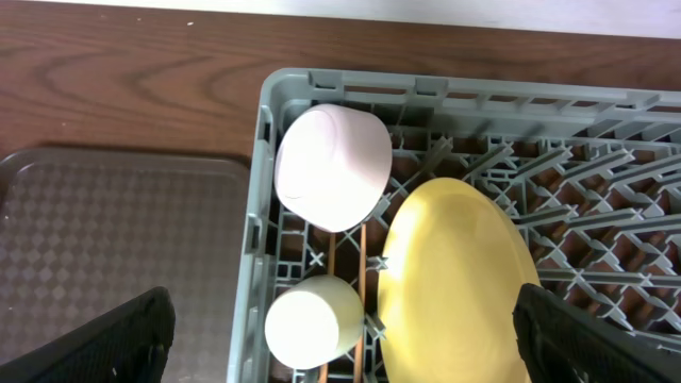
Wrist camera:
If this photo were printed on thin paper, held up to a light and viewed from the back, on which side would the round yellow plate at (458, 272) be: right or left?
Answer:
left
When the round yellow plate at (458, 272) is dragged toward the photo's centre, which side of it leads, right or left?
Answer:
left
